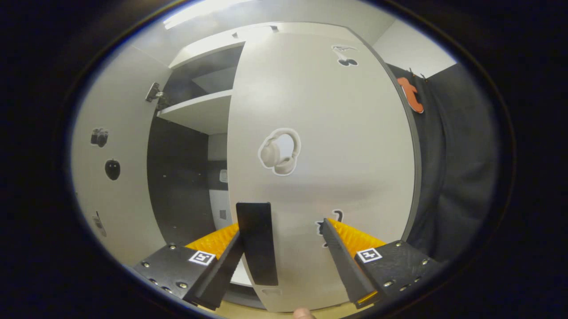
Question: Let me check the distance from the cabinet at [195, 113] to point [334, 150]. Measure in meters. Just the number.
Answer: 0.320

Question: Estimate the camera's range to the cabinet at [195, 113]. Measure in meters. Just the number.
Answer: 0.272

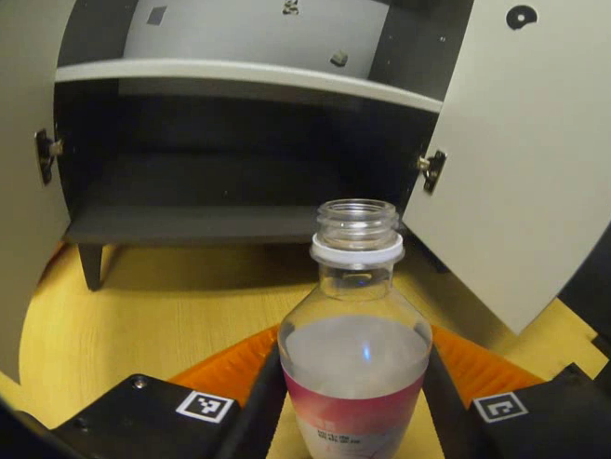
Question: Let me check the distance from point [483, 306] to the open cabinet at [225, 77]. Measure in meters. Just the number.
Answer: 0.488

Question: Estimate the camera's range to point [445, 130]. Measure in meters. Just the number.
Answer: 0.295

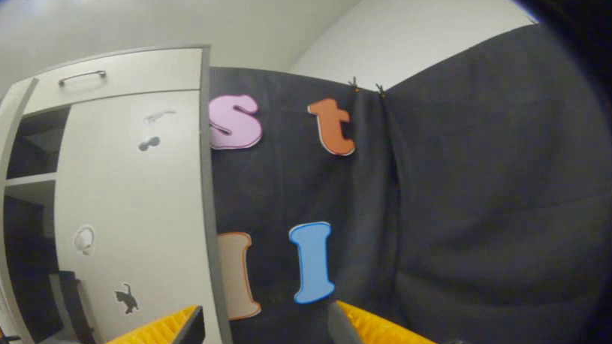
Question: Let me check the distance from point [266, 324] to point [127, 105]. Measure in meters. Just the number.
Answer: 0.792

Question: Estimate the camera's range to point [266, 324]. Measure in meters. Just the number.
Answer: 0.627

